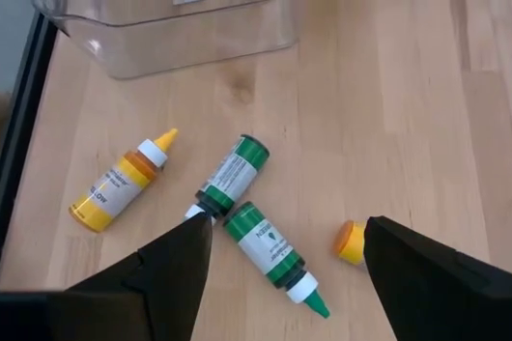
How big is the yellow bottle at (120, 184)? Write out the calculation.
Real size ≈ 11.8 cm
Endpoints: (82, 222), (176, 131)
Size in the image = √((176 - 82)² + (222 - 131)²) = 131 px
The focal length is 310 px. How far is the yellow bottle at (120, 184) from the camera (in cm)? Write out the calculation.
Distance from the camera = focal length × real size / size in the image = 310 × 11.8 / 131 = 27.9 cm
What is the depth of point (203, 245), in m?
0.09
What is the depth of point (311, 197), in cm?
31.5
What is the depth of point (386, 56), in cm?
36.1
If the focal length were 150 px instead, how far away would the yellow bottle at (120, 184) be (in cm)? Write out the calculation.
Distance from the camera = focal length × real size / size in the image = 150 × 11.8 / 131 = 13.5 cm
